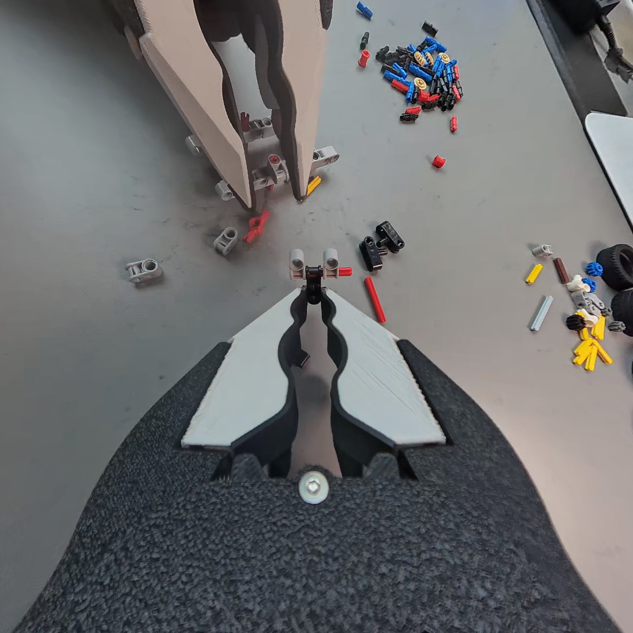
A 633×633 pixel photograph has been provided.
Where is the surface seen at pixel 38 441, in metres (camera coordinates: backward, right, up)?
(-0.114, -0.119, -0.053)

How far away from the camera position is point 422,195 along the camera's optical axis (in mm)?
213

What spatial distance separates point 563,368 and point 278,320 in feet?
0.784

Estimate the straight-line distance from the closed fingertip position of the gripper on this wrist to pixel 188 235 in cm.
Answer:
8.1

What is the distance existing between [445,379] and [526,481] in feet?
0.097

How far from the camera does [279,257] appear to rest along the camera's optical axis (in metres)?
0.166

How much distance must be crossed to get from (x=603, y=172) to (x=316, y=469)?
0.435m

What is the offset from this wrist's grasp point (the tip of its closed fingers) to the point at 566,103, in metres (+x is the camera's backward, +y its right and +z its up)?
(-0.161, 0.296, 0.237)

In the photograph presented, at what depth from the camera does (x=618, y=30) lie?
2.306m

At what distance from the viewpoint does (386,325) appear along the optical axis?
17.6 cm

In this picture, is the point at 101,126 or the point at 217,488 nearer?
the point at 217,488

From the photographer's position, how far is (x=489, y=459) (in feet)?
0.198

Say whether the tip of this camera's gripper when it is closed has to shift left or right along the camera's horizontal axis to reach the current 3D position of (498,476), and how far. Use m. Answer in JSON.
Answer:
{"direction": "right", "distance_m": 0.039}

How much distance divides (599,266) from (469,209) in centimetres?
13.8

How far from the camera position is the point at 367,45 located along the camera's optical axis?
0.238 m

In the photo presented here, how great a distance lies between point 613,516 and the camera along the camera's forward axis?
0.189 m

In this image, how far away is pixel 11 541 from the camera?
0.343 ft

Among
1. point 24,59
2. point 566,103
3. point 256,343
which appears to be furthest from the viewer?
point 566,103

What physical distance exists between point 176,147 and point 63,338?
4.95 inches

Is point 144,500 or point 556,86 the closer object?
point 144,500

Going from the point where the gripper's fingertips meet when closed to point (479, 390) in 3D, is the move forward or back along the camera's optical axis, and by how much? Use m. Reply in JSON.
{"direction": "forward", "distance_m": 0.031}

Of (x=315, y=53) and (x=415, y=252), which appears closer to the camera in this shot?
(x=315, y=53)

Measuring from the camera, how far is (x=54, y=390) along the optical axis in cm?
11.9

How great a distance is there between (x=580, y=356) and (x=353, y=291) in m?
0.198

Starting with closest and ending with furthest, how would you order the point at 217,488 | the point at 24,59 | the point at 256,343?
the point at 217,488, the point at 256,343, the point at 24,59

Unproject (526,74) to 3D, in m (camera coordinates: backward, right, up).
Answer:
(-0.304, 0.240, 0.277)

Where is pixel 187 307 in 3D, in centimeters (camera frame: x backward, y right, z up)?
(-14.4, -7.0, 0.5)
